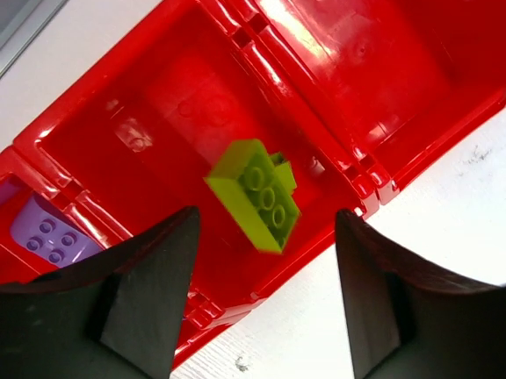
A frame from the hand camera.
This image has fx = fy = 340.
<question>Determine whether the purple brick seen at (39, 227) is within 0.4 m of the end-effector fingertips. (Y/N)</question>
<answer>Y</answer>
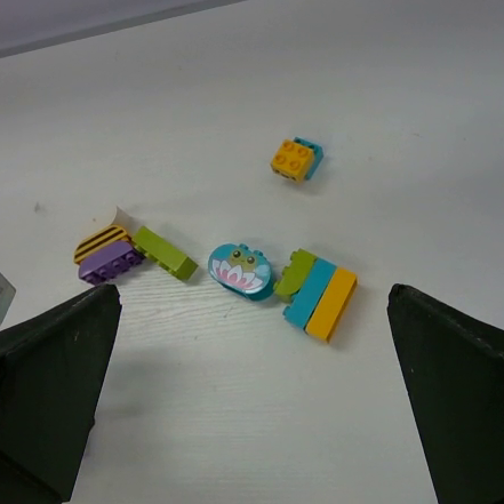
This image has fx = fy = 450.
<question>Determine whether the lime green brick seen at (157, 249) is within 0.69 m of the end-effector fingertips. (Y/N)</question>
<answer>Y</answer>
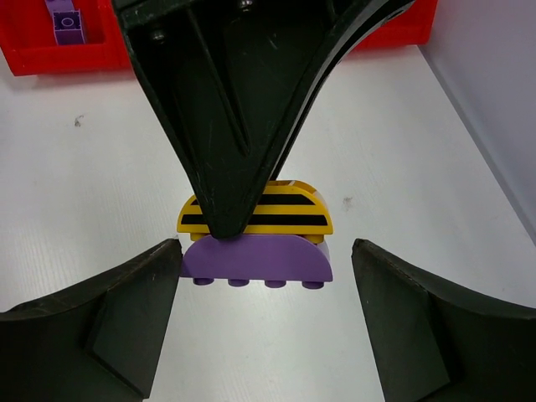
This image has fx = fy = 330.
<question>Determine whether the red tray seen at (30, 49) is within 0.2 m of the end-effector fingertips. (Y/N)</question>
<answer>N</answer>
